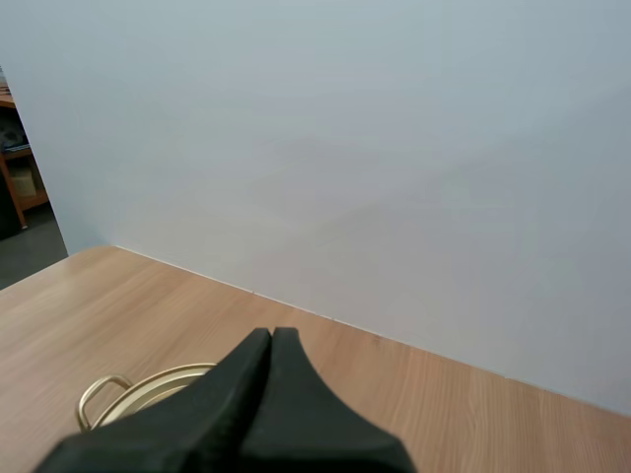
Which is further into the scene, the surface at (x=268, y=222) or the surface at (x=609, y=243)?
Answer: The surface at (x=268, y=222).
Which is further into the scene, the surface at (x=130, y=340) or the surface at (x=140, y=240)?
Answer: The surface at (x=140, y=240).
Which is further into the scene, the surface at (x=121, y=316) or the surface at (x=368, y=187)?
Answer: The surface at (x=121, y=316).
